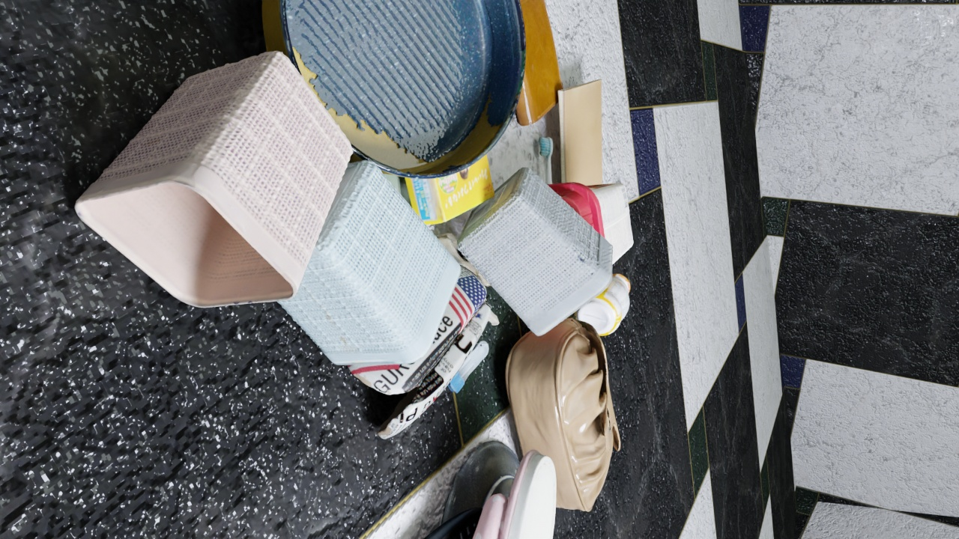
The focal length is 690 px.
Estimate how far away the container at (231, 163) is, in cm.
37.7
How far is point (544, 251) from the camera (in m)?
0.575
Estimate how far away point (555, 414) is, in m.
0.698
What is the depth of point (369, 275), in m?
0.413
